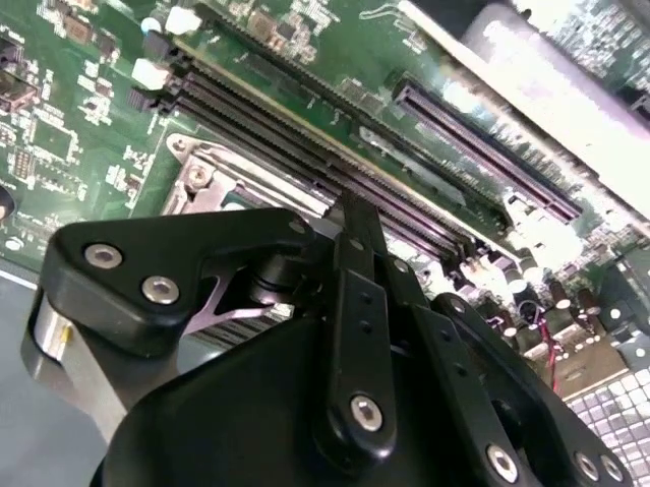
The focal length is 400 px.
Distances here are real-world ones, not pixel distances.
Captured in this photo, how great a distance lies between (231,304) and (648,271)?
0.175 m

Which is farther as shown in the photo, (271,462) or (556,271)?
(556,271)

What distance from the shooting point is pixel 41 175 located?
0.582 feet

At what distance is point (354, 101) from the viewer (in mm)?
147

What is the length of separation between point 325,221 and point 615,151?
8.0 cm

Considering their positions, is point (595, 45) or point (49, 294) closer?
point (49, 294)

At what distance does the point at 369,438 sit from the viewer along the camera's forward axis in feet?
0.200

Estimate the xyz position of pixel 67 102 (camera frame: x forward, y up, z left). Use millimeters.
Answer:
(155, 55, 100)

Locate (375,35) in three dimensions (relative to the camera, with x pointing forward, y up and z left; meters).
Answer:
(0.132, 0.069, -0.017)

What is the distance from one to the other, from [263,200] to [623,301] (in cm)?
16.9

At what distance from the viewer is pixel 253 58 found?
5.01 inches

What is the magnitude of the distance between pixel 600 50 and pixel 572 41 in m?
0.010

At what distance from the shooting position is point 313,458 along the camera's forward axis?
0.062 m

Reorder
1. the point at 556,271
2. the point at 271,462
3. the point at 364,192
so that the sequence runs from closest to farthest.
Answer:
the point at 271,462
the point at 364,192
the point at 556,271

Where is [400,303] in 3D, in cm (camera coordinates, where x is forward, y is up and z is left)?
(10.7, -1.6, -2.0)

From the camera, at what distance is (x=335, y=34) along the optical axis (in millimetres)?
133

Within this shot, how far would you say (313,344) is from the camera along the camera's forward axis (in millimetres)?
83

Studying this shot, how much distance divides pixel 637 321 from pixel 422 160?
0.404 ft

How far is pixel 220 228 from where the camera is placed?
0.098m

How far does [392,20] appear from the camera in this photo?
0.423 feet

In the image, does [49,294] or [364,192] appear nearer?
[49,294]

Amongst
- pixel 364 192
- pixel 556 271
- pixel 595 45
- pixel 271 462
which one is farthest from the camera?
pixel 556 271

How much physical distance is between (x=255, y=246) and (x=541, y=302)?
6.55 inches
